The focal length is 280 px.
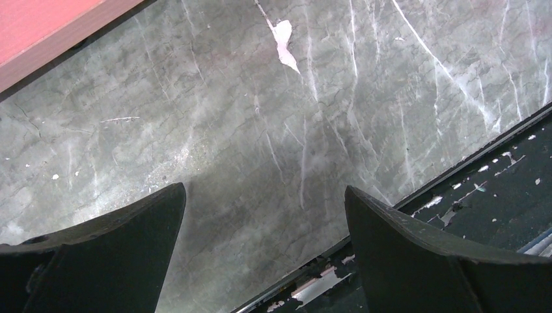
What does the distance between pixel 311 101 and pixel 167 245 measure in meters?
0.112

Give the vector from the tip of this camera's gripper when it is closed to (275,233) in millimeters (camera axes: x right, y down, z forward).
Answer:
(6, 28, 18)

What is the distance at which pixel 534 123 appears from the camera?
0.622 ft

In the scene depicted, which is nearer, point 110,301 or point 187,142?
point 110,301

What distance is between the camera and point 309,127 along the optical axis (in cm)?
17.2

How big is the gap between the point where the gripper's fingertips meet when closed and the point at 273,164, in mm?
24

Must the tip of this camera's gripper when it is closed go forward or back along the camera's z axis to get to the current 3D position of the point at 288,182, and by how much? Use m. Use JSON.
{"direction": "forward", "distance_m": 0.020}

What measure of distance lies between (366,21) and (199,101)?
11.6 centimetres

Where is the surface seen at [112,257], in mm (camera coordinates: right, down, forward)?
(-49, 30, 84)

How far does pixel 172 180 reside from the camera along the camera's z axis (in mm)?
161

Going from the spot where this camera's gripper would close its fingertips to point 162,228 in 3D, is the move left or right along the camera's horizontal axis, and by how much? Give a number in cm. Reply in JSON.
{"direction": "left", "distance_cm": 4.2}

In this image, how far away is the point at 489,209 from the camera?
0.601 ft

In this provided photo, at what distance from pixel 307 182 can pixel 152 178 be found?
9.0 centimetres

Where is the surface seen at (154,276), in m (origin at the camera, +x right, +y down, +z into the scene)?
(-0.049, 0.048, 0.114)

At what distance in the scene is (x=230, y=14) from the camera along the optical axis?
168 millimetres

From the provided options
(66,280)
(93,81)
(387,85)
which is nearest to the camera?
(66,280)

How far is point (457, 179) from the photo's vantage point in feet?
0.596

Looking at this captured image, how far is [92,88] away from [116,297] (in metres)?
0.121

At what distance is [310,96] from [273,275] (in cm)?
11.0

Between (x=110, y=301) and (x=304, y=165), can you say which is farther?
(x=304, y=165)

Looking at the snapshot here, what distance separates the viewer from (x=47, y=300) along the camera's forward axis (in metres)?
0.062

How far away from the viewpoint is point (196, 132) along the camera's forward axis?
0.164 metres

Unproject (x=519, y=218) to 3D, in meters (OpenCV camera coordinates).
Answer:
(0.163, 0.040, 0.185)

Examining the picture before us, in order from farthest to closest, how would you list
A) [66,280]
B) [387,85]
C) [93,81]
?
[387,85] > [93,81] > [66,280]

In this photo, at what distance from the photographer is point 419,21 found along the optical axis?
18.2 centimetres

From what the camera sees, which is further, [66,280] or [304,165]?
[304,165]

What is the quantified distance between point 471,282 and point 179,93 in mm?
157
